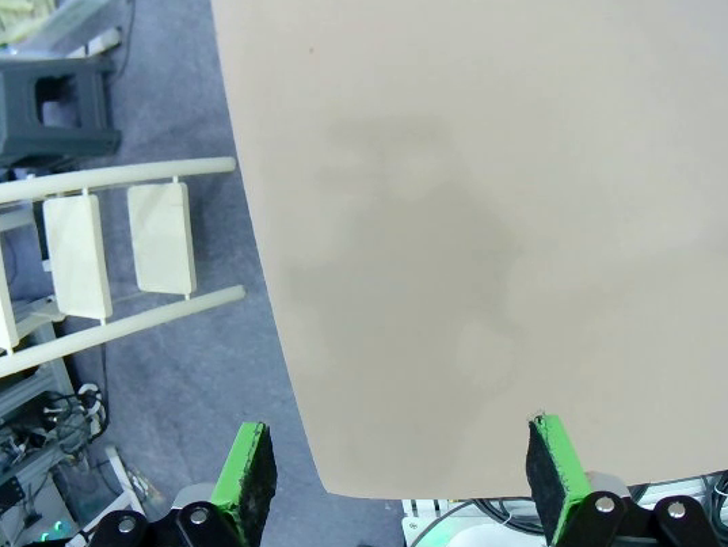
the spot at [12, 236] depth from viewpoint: 172cm
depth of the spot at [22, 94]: 108cm
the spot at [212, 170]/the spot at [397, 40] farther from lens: the spot at [212, 170]
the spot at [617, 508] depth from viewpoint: 9cm
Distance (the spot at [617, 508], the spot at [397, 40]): 30cm
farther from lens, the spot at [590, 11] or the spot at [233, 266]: the spot at [233, 266]
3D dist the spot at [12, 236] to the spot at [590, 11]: 219cm
